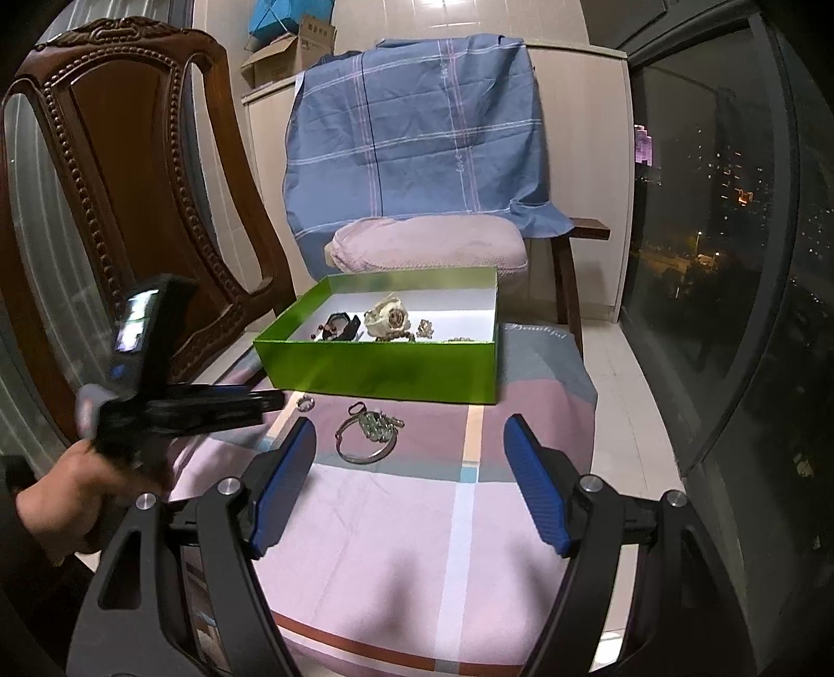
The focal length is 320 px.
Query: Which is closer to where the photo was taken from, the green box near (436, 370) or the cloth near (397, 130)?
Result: the green box
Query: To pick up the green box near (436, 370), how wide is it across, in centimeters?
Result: 30.1 centimeters
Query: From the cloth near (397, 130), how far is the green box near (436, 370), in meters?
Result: 0.990 meters
